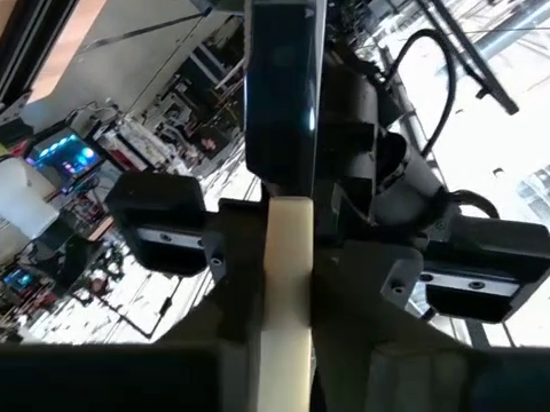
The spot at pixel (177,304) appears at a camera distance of 3.91 m.
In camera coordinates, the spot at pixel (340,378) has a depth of 0.07 m.
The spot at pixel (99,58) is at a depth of 2.79 m.
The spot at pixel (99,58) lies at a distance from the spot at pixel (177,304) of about 2.49 m.
